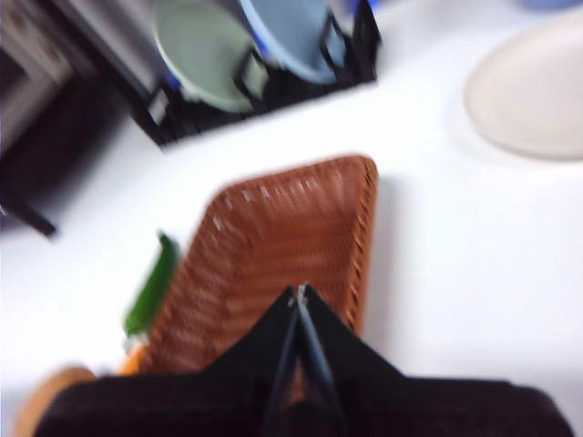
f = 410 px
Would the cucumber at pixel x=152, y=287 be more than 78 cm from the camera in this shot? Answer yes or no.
No.
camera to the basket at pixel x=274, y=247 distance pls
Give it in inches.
I'd say 17.9 in.
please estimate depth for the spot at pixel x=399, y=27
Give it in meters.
Looks like 0.639 m.
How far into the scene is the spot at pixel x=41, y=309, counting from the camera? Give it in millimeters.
Approximately 601 mm.
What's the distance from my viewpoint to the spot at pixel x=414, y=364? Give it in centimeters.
The camera is 31.5 cm from the spot at pixel x=414, y=364.
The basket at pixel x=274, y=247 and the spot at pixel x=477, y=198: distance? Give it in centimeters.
The distance is about 21.2 cm.
